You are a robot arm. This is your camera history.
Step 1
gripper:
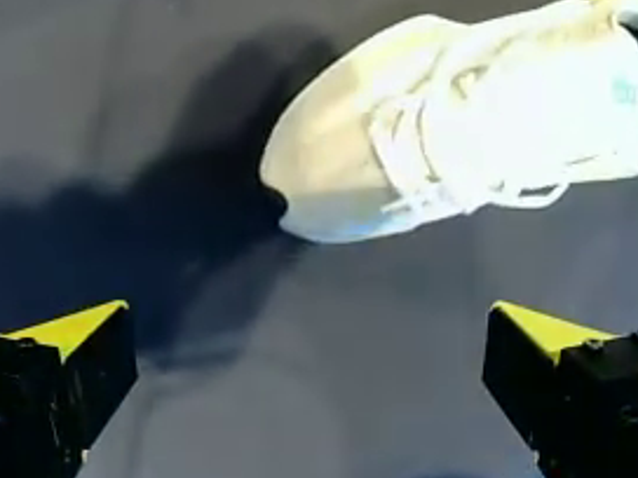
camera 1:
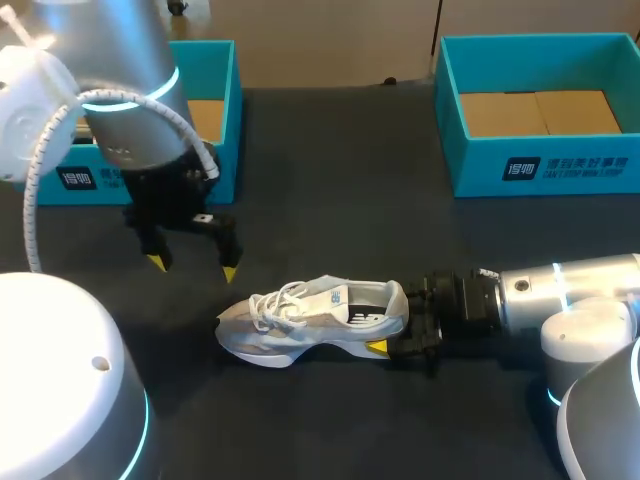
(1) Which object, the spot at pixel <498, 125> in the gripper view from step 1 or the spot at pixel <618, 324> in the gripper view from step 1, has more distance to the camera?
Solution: spot at pixel <618, 324> in the gripper view from step 1
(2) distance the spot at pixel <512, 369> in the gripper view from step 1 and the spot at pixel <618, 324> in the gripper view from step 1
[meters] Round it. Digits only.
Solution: 0.36
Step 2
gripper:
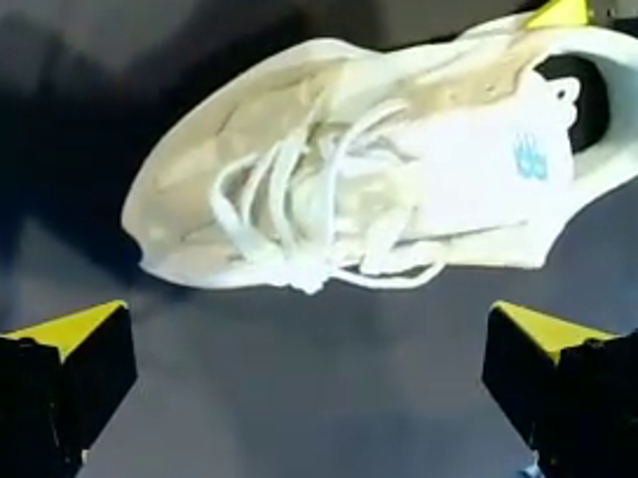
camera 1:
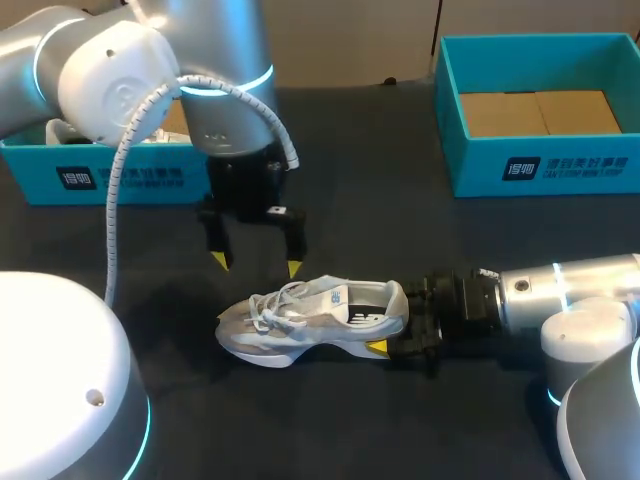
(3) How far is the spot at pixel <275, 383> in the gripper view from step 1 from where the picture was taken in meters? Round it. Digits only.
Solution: 0.34
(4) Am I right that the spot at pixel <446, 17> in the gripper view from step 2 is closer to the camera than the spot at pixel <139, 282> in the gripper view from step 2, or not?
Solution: yes
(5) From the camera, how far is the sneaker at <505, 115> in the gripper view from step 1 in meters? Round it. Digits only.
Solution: 0.20
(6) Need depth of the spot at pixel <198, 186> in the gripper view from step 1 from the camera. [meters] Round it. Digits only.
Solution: 0.29
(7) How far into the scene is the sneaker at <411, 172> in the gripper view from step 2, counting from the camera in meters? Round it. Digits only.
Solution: 0.18
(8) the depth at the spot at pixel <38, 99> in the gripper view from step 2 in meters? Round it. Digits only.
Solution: 0.24
